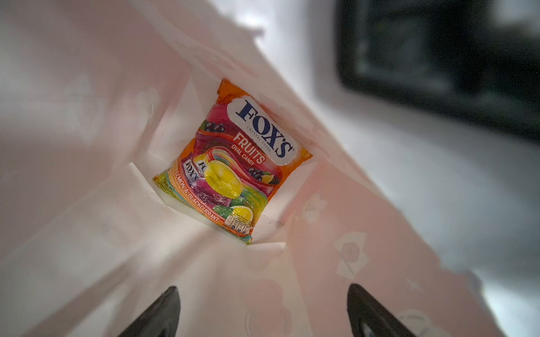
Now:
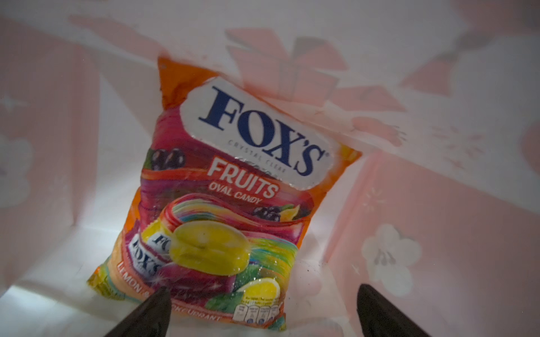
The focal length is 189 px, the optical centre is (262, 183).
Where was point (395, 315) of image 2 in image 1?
on the gripper
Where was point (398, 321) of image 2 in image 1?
on the gripper
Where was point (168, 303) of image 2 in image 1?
on the gripper
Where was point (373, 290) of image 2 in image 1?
on the gripper
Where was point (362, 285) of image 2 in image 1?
on the gripper
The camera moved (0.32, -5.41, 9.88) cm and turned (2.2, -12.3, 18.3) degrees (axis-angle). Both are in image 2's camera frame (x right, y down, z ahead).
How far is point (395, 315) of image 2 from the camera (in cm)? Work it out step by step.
In image 1: it moves with the camera, so can't triangulate
Estimated depth ≈ 7.0 cm
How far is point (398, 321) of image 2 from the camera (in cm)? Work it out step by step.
In image 1: it moves with the camera, so can't triangulate
Estimated depth ≈ 6.8 cm
